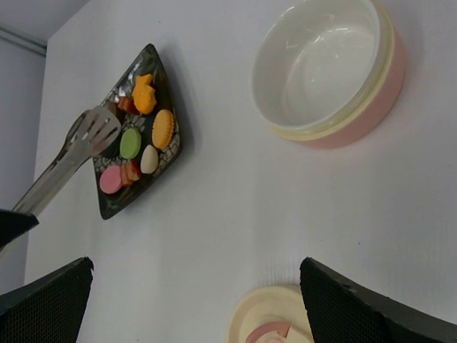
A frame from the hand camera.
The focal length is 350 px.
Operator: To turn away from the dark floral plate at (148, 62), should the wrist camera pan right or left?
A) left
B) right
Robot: B
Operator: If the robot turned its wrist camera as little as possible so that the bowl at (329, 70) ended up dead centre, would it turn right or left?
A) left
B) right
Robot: B
